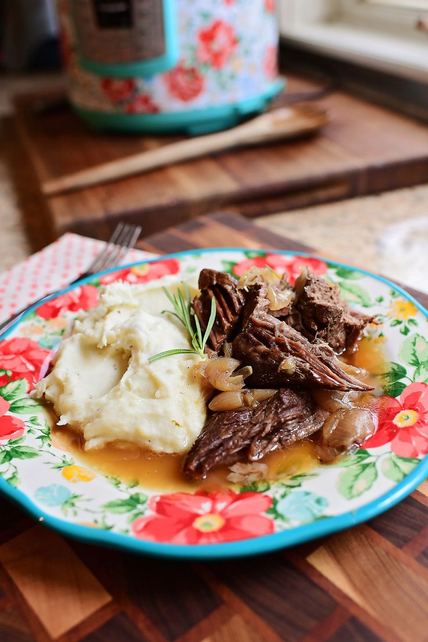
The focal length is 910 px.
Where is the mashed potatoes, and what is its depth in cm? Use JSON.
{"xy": [125, 375], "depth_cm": 52.7}
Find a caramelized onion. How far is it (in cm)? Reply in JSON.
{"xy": [239, 399], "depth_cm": 52.3}
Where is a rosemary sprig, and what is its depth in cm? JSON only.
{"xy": [188, 324], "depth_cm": 55.4}
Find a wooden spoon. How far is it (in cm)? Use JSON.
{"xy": [198, 147], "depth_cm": 96.3}
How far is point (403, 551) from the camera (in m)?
0.455
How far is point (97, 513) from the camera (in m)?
0.452
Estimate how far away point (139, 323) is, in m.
0.541
